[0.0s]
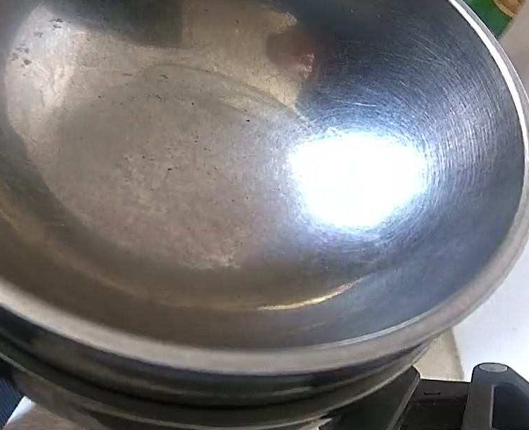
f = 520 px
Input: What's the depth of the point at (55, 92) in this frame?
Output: 10.9cm.
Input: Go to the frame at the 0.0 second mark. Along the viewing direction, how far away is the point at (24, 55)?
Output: 10.3cm.
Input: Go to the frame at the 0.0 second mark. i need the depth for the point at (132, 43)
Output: 12.1cm.
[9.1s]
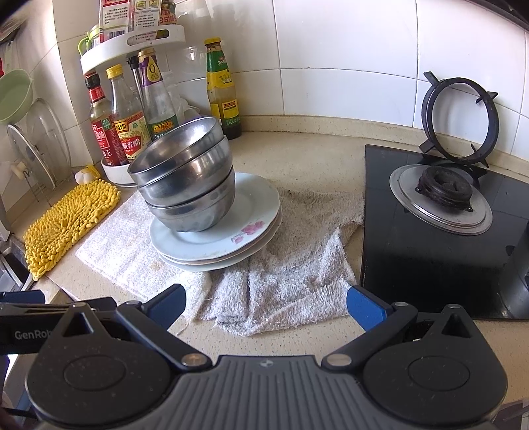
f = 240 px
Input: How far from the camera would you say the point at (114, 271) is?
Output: 31.8cm.
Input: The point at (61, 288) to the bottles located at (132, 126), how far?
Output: 34.3cm.
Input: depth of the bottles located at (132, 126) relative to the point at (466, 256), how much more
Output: 16.1cm.
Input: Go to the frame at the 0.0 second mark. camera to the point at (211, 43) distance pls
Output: 12.9cm.
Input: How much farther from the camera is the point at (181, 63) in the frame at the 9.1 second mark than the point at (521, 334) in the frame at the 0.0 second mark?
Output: 15.3cm.
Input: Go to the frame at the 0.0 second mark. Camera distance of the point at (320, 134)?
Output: 12.6cm.
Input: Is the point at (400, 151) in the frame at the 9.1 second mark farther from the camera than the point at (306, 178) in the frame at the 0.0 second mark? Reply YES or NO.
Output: YES.
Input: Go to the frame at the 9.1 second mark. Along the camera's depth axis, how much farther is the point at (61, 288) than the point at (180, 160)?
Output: 7.5cm.
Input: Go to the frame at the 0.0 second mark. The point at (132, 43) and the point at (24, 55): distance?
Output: 2.8cm.
